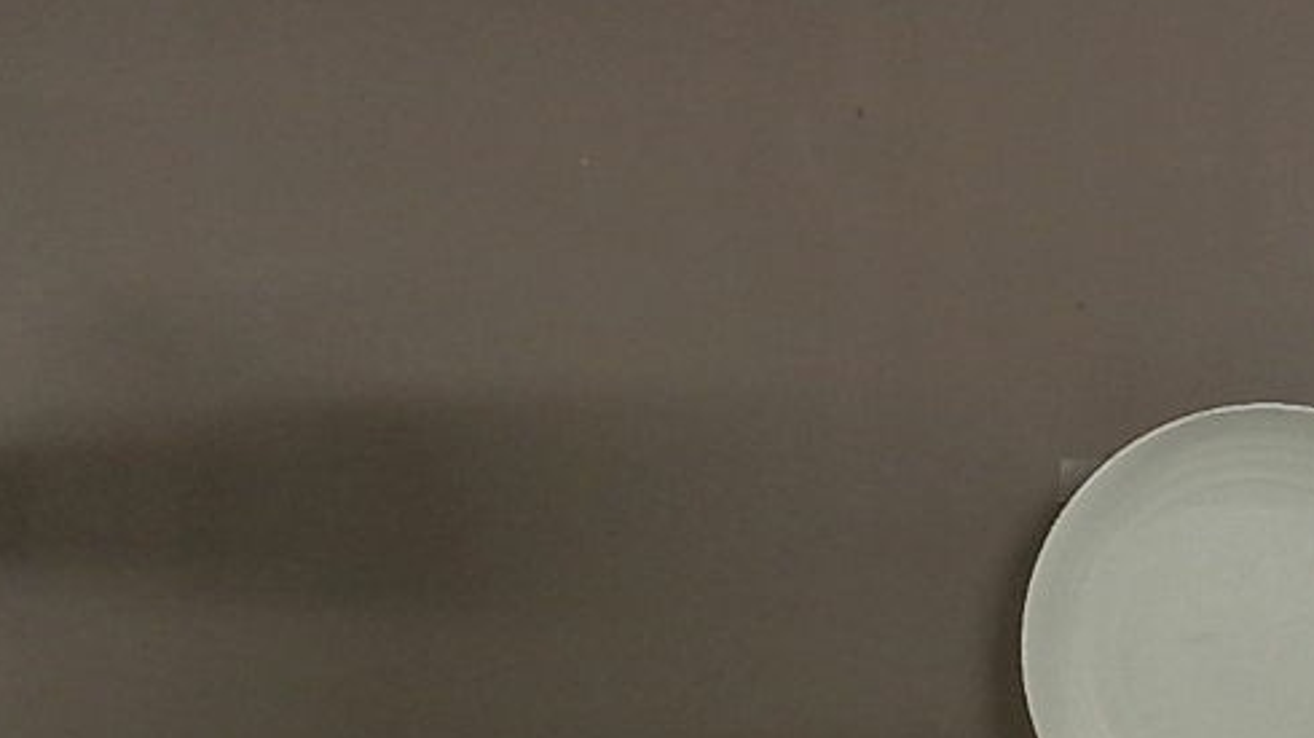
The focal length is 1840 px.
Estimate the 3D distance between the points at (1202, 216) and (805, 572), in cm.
25.5
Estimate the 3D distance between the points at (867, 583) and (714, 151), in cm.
22.0
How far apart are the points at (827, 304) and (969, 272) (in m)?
0.07
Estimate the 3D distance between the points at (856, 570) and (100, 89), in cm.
42.9
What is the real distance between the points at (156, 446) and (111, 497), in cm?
3.1
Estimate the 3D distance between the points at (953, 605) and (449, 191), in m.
0.31
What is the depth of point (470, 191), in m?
0.88
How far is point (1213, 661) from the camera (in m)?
0.84
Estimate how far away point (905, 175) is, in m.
0.88
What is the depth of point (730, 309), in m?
0.87
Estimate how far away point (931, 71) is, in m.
0.88
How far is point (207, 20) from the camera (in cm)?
88.5
